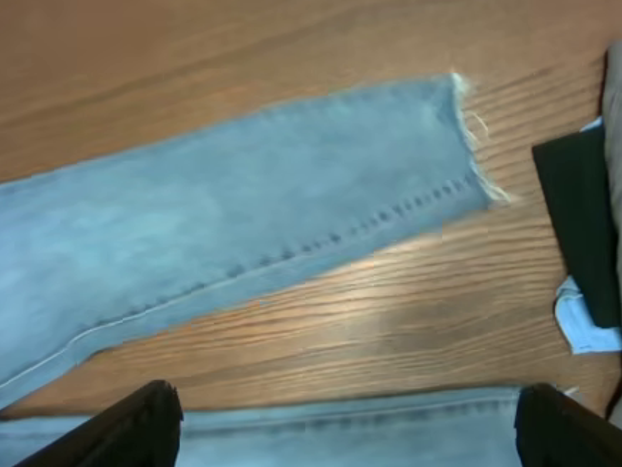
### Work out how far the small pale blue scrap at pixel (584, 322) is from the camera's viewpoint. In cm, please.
about 35.2 centimetres

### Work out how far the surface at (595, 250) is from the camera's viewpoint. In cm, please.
about 34.8 centimetres

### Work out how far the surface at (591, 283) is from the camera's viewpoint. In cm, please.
about 34.8 centimetres

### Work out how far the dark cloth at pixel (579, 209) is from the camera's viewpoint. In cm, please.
about 35.6 centimetres

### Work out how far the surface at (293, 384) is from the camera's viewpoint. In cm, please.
about 40.9 centimetres

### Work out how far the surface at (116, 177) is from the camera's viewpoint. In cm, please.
about 45.9 centimetres

